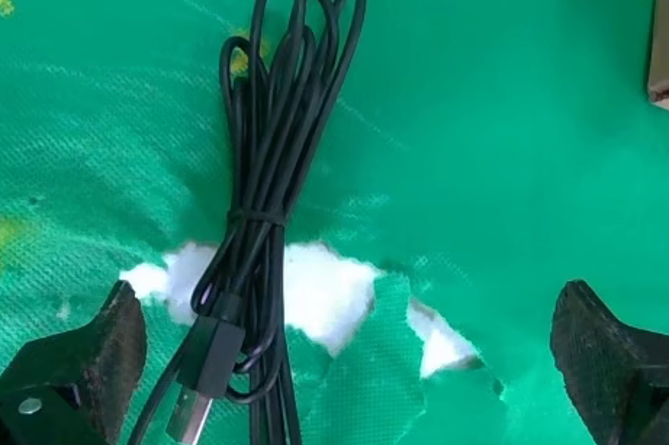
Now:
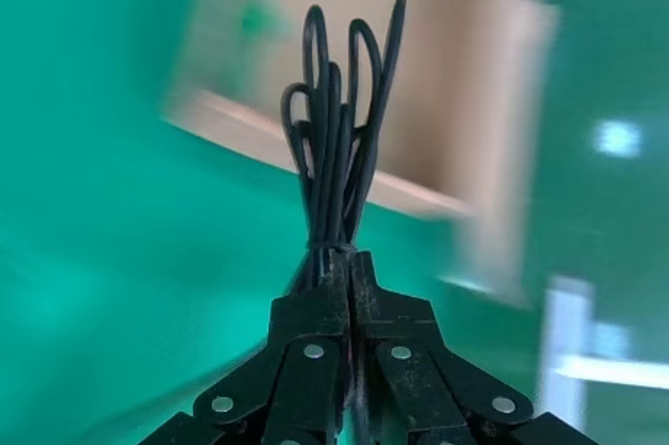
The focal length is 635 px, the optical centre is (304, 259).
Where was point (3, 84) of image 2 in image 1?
[435, 73]
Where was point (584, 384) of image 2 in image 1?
out of view
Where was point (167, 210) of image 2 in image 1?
[657, 238]
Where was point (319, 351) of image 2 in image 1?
on the gripper
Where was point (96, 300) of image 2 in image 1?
hidden
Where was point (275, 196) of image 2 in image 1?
out of view
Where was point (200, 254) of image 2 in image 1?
out of view
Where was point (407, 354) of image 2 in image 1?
on the gripper
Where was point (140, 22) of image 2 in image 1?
out of view
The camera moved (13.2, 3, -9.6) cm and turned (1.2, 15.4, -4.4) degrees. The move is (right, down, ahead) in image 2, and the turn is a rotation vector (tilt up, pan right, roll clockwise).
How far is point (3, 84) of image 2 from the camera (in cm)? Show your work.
Match in image 1: (435, 73)
Lens distortion: small
Without the rotation = (435, 73) rotated by (-1.2, -15.4, 4.4) degrees = (275, 95)
Parallax in x = 275 − 3 = 272 px
Pixels from centre = 275 − 304 = -29 px
Depth = (focal length × move right − pixels from centre × move ahead) ÷ parallax = (635 × 13.2 − (-29) × (-9.6)) ÷ 272 = (8382 − 278.4) ÷ 272 = 8103.6 ÷ 272 = 29.8 cm
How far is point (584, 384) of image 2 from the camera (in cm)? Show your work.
Match in image 1: out of view, so can't triangulate
Depth ≈ 53.5 cm
